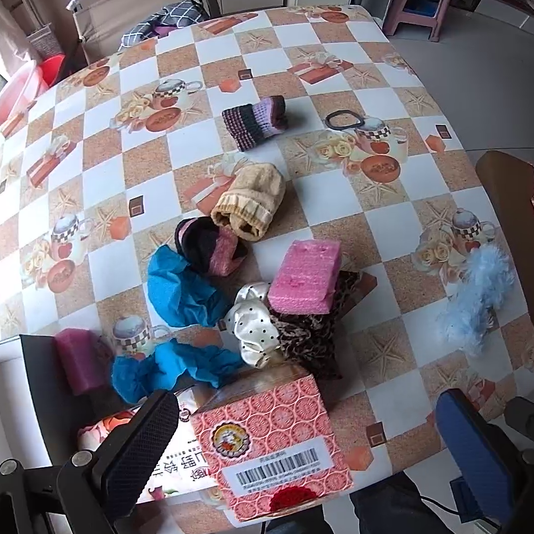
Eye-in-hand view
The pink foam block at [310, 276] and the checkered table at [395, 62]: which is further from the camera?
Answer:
the checkered table
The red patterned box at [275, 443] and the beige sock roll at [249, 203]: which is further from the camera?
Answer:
the beige sock roll
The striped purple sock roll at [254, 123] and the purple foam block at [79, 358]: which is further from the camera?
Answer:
the striped purple sock roll
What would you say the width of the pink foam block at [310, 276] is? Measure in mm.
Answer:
47 millimetres
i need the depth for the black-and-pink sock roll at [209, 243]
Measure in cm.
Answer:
28.1 centimetres
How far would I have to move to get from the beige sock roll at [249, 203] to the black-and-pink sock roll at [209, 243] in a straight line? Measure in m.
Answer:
0.054 metres
